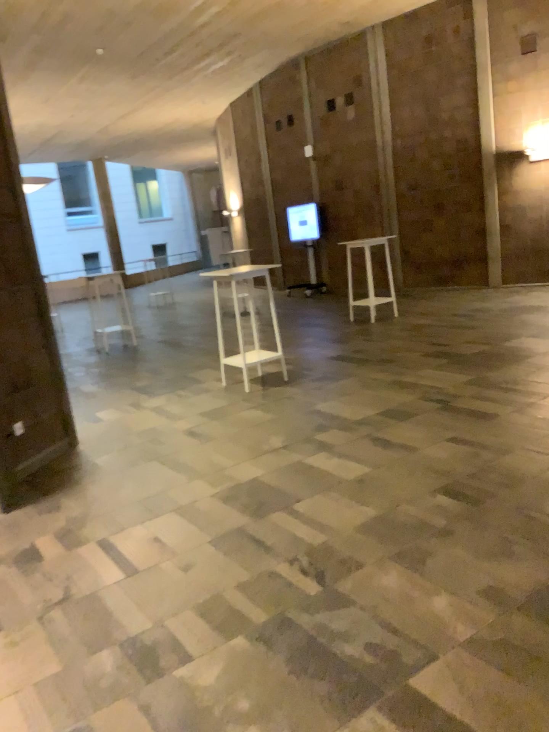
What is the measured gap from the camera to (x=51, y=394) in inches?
188

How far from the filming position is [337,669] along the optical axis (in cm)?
211

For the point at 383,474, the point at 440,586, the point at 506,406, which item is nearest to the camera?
the point at 440,586

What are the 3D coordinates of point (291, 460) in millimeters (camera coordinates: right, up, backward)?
(123, -685, -4082)

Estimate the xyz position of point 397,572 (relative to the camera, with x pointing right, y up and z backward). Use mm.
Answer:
(535, -922, -2631)

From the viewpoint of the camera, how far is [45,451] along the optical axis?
4496 millimetres

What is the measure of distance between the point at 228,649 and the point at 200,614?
0.90ft

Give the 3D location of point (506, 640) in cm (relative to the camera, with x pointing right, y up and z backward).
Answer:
(82, -99, -215)

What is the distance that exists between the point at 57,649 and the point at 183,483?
158cm

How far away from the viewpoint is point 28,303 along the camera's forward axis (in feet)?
15.3

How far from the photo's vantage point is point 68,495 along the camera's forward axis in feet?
13.1

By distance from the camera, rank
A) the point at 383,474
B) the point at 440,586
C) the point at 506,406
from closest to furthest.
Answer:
the point at 440,586 < the point at 383,474 < the point at 506,406

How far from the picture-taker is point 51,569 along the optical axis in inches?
121

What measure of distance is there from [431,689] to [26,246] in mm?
4182

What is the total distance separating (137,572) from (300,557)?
0.79 m

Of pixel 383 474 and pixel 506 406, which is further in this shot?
pixel 506 406

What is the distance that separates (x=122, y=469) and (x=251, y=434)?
1.00 metres

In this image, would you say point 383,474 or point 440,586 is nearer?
point 440,586

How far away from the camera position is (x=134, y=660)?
2295 millimetres

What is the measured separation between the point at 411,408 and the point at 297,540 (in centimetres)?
203

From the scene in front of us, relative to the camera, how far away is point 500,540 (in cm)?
276

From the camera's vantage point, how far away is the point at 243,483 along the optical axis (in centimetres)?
381
